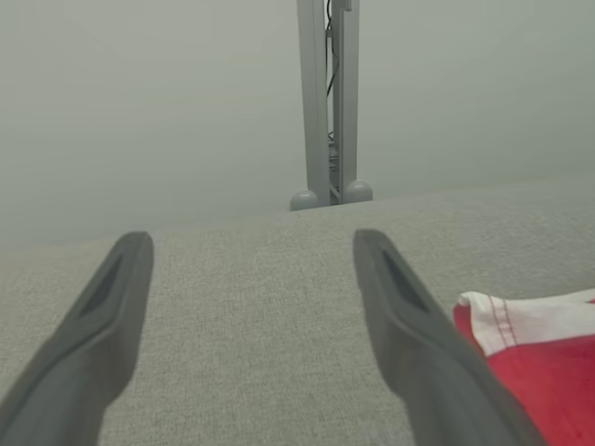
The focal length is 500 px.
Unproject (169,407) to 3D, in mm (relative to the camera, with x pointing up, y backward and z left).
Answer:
(-86, -231, 59)

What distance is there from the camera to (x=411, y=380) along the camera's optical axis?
8.0 centimetres

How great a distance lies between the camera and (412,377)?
80mm

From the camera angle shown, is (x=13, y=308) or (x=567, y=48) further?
(x=567, y=48)

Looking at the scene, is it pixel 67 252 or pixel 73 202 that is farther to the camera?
pixel 73 202

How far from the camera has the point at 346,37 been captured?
61.2cm

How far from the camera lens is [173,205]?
2.238 feet

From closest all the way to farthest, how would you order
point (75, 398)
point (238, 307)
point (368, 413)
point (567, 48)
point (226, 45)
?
point (75, 398), point (368, 413), point (238, 307), point (226, 45), point (567, 48)

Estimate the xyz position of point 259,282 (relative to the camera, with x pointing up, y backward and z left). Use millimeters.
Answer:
(-37, -315, 24)

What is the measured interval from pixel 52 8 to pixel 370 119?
16.09 inches

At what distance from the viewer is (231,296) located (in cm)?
30.4

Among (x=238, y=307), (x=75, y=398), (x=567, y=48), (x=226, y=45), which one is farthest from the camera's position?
(x=567, y=48)

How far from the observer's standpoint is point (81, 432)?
6.8 cm

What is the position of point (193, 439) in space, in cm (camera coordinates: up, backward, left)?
(-9.4, -21.6, 4.5)

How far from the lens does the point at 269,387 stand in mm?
238

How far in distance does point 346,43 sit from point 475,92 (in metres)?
0.19

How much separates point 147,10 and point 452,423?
0.59 metres

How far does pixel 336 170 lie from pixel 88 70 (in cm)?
34.9

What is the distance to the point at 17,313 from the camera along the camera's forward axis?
0.31m

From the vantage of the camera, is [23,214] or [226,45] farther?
[23,214]

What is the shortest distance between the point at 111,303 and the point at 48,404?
20 millimetres

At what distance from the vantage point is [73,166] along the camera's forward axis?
0.63m

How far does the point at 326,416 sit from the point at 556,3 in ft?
2.01
